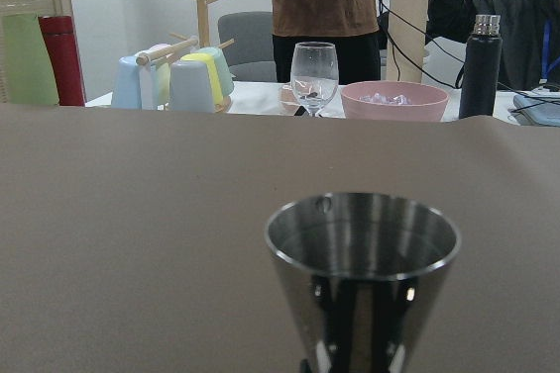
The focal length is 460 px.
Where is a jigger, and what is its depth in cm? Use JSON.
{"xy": [362, 259], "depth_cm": 13.9}
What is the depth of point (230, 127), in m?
0.613
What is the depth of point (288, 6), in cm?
152.7
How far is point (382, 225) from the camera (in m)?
0.134
